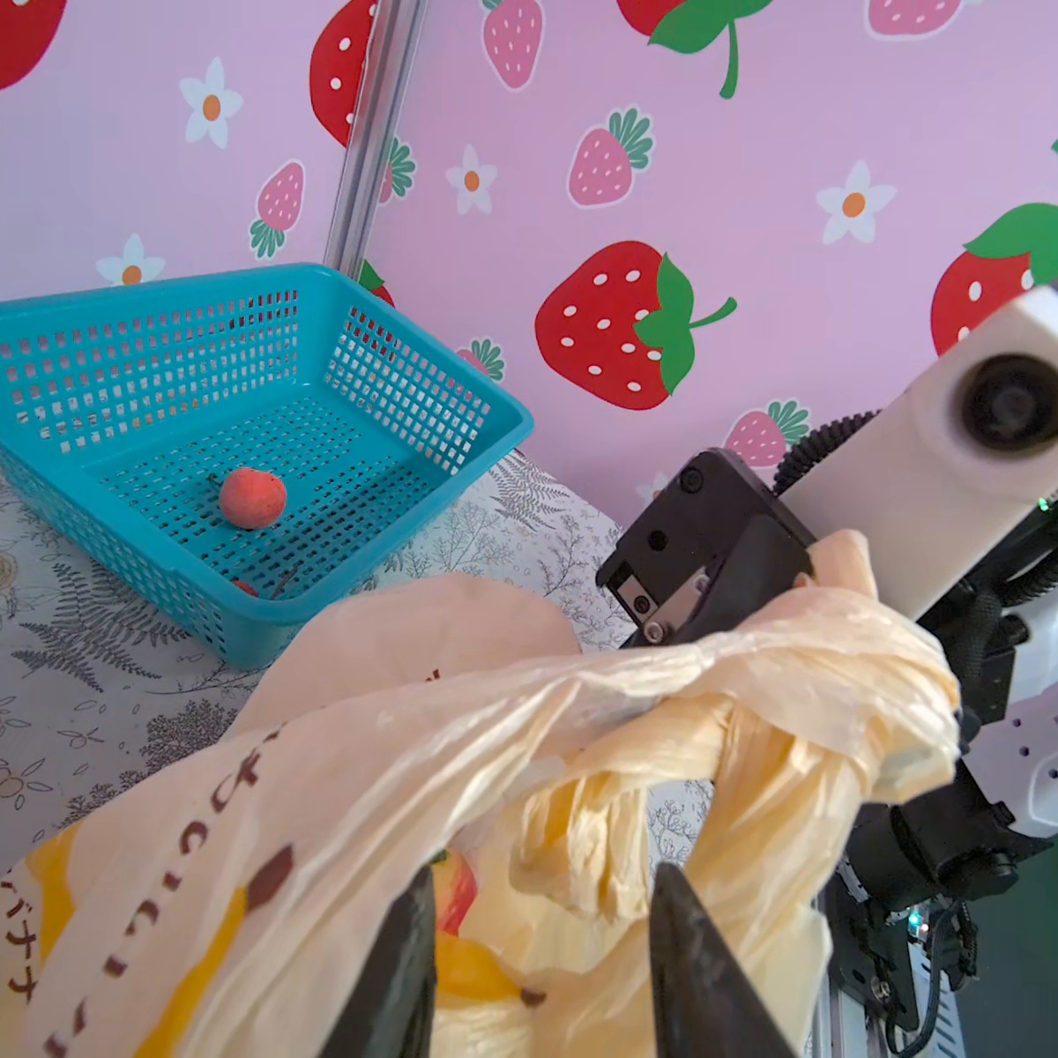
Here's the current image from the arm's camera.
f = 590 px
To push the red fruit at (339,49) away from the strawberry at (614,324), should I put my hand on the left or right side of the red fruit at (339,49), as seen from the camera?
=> right
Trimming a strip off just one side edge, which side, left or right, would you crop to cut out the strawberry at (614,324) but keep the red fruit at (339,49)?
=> right
